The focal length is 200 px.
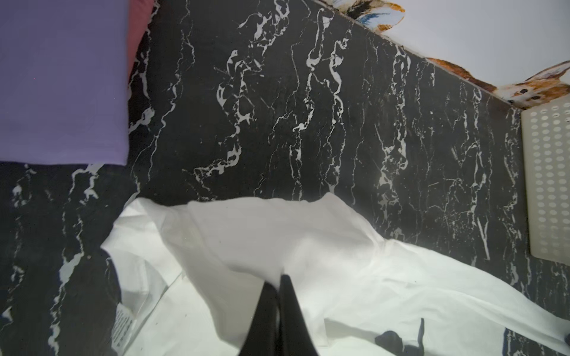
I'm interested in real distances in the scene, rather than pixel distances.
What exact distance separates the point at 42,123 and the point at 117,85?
65 millimetres

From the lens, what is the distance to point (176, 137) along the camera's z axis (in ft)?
0.78

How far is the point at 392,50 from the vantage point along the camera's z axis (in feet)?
1.18

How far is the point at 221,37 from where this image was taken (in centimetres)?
26.5

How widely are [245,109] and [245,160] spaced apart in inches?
2.56

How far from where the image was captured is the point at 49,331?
188 millimetres

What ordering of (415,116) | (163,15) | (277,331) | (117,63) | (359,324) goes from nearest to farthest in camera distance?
(277,331), (117,63), (163,15), (359,324), (415,116)

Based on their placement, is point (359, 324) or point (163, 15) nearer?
point (163, 15)

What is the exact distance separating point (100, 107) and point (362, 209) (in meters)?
0.33

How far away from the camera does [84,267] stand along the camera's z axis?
0.20m

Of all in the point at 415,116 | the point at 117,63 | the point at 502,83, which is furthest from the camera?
the point at 502,83

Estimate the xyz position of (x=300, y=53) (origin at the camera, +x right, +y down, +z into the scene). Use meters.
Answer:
(0.032, -0.169, 0.300)

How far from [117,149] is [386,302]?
386mm

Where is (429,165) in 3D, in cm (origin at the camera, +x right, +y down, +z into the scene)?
(27.2, -1.3, 35.9)

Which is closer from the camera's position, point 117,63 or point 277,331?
point 277,331

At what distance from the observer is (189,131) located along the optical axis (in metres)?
0.24

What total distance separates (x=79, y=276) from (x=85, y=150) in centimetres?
12.1

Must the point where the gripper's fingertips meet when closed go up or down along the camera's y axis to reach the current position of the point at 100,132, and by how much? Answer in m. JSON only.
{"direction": "up", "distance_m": 0.085}

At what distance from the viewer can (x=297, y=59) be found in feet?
0.97

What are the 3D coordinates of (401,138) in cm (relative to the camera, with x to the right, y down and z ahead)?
(21.2, -5.7, 34.5)

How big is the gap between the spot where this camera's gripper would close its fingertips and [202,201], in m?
0.17

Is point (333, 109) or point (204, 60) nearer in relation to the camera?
point (204, 60)

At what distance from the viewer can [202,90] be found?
0.25 metres

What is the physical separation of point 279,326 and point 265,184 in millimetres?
192

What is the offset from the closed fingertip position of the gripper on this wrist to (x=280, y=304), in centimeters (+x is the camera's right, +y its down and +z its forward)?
(0.1, -0.5, -2.0)

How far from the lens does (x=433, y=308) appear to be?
0.32m

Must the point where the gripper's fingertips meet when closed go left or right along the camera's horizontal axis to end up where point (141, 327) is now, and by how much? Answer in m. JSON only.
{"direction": "left", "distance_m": 0.139}
